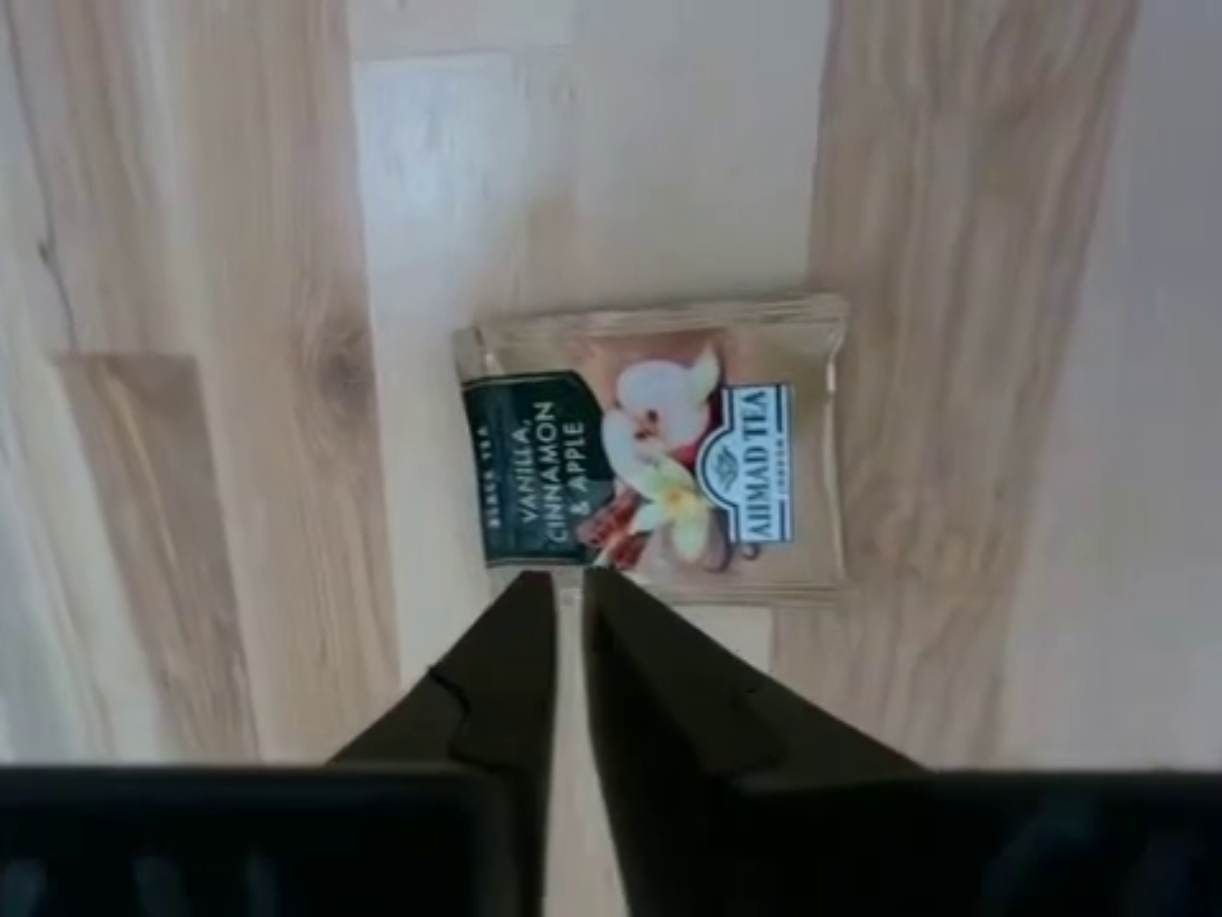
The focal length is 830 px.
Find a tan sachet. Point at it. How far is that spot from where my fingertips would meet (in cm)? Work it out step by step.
Where the fingertips would meet: pixel (573, 612), depth ≈ 11.0 cm
Tan sachet: pixel (653, 421), depth ≈ 17.1 cm
Forward = object depth − fingertip depth = 17.1 − 11.0 = 6.1 cm
Right of the fingertips ≈ 2.2 cm
Down from the fingertips ≈ -2.9 cm
Distance = √(forward² + right² + down²) = √(6.1² + 2.2² + (-2.9)²) = 7.1 cm
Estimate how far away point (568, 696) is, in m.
0.203
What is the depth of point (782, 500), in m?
0.171
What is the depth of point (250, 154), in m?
0.170
